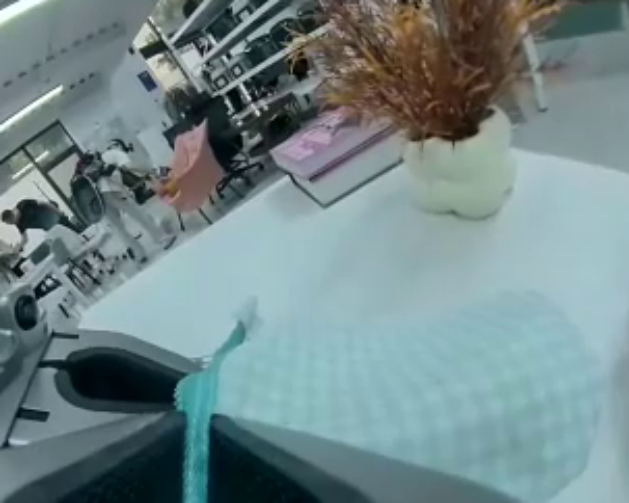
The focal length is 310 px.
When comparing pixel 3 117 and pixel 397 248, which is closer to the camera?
pixel 397 248

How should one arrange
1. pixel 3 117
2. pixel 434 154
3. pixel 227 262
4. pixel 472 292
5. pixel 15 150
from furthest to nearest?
1. pixel 15 150
2. pixel 3 117
3. pixel 227 262
4. pixel 434 154
5. pixel 472 292

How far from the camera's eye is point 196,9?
253.7cm

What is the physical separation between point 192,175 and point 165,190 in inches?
12.40

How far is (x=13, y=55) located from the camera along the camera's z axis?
2040mm

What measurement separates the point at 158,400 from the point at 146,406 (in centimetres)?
2.8

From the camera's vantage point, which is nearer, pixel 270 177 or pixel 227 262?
pixel 227 262

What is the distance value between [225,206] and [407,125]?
9.591ft

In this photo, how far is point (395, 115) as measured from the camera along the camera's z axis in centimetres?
28.6

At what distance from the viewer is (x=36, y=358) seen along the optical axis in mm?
101

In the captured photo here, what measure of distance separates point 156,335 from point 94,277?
3625mm

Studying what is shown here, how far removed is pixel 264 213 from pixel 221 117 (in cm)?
288.2

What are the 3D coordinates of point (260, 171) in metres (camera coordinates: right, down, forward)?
(-0.559, -0.882, 3.408)

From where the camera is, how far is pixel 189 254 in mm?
546

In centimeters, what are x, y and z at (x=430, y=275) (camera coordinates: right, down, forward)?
(10.1, 2.0, 28.4)

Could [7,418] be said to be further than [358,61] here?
No

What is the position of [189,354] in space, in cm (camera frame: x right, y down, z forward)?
(-13.1, 11.4, 31.4)

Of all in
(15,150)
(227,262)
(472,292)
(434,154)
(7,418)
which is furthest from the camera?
(15,150)

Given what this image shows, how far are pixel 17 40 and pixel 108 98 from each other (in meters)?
2.00

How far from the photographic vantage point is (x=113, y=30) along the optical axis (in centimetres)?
318.7

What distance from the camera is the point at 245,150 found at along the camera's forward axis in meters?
3.32

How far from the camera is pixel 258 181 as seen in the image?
10.501ft

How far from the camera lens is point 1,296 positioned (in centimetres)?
9.1
